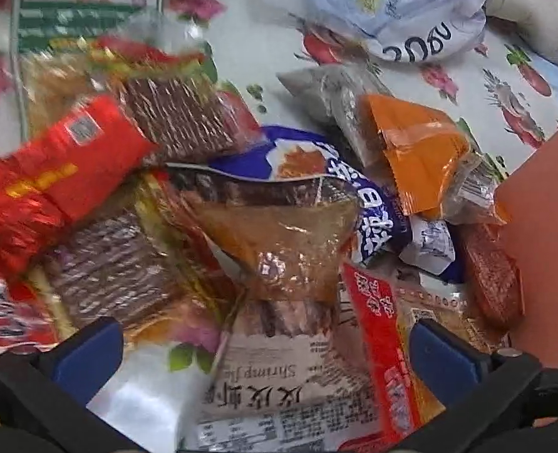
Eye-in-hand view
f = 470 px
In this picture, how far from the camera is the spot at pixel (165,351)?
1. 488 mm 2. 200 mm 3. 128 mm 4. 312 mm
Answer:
2
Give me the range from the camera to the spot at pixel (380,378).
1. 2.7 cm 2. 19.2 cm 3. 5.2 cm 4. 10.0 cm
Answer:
2
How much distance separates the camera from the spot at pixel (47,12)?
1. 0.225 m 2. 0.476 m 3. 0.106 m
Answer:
1
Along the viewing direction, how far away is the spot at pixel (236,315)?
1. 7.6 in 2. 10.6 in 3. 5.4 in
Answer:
1
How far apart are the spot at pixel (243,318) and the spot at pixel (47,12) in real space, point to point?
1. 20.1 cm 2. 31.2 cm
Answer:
1
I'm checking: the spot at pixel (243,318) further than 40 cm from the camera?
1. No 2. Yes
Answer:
1
